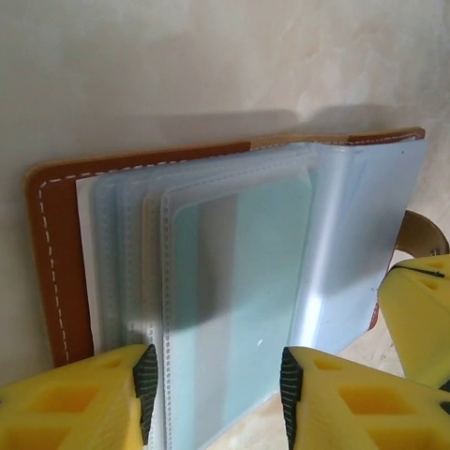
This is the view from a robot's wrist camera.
In this photo, the way the sleeve pages at [362, 225] must go, left or right, to reach the card holder at [57, 245] is left.
the card holder at [57, 245] is the destination; in depth from the camera, the sleeve pages at [362, 225] goes closer
Gripper direction (vertical, image) to get away from the sleeve pages at [362, 225]: down.
